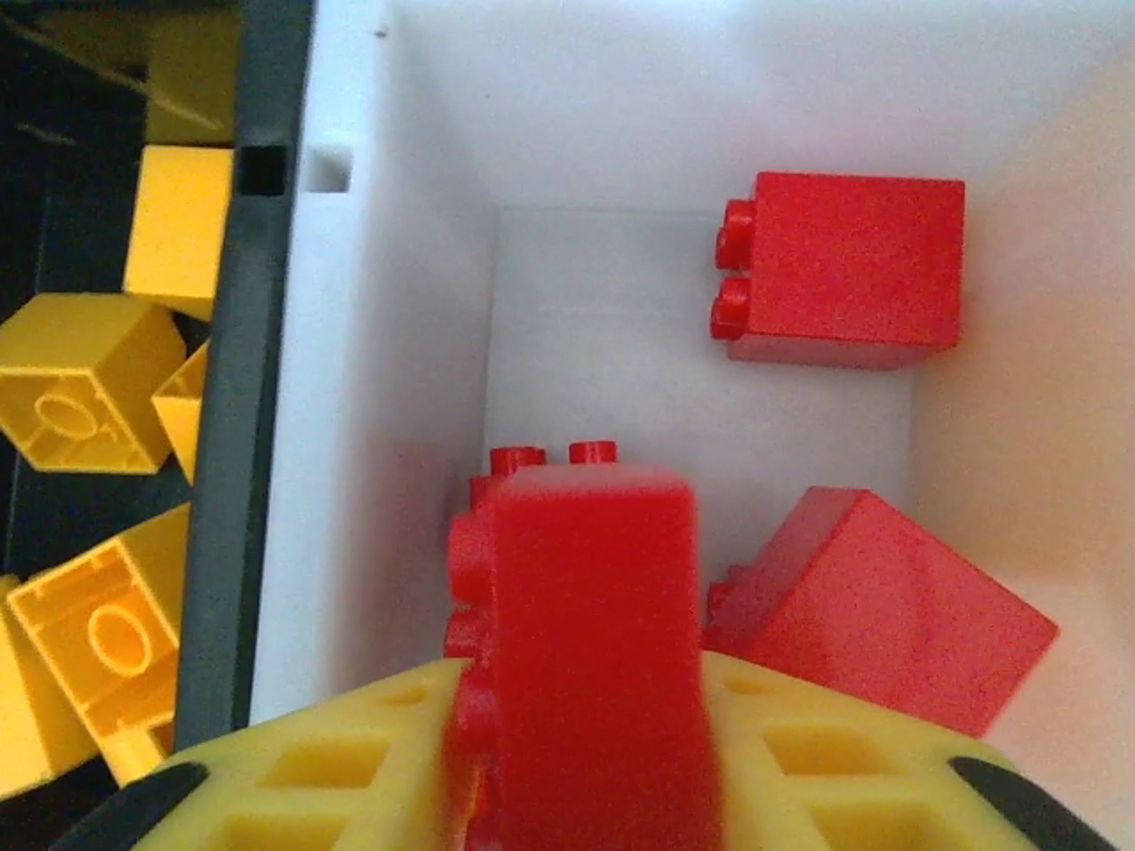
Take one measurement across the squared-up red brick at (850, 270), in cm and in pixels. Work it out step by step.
True size ≈ 4.7 cm
Opposite edges: (716, 264), (962, 276)
Apparent size = √((962 − 716)² + (276 − 264)²) = 246 px
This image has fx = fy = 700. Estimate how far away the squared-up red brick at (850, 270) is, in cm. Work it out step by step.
Distance from the camera = focal length × true size ÷ apparent size = 700 × 4.7 ÷ 246 = 13.4 cm
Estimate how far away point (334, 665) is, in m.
0.090
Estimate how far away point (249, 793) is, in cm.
5.9
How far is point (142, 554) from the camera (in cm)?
11.9
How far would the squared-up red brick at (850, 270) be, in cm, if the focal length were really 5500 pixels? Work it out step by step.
Distance from the camera = focal length × true size ÷ apparent size = 5500 × 4.7 ÷ 246 = 105.1 cm
